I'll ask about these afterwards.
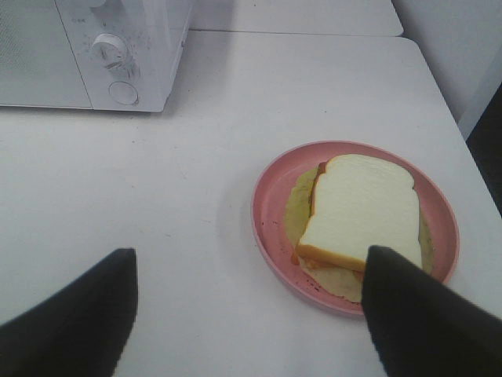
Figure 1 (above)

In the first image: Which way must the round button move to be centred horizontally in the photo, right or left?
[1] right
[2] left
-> 1
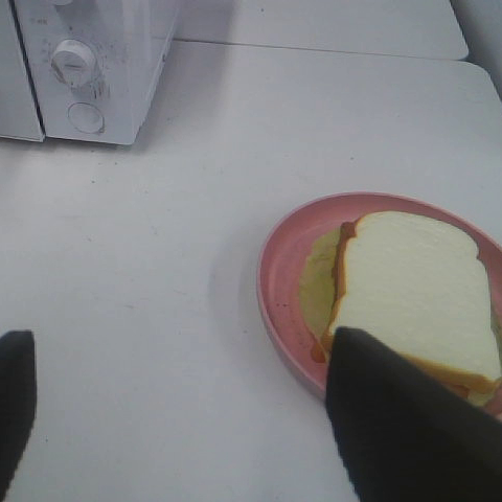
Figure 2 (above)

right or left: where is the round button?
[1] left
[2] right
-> 1
